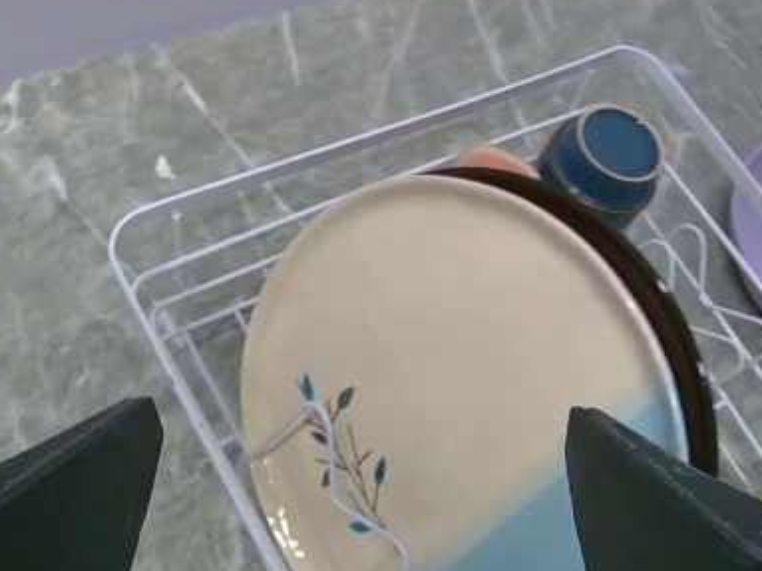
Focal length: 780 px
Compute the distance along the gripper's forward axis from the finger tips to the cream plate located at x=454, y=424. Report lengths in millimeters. ~83 millimeters
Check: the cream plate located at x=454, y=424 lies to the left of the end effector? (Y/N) N
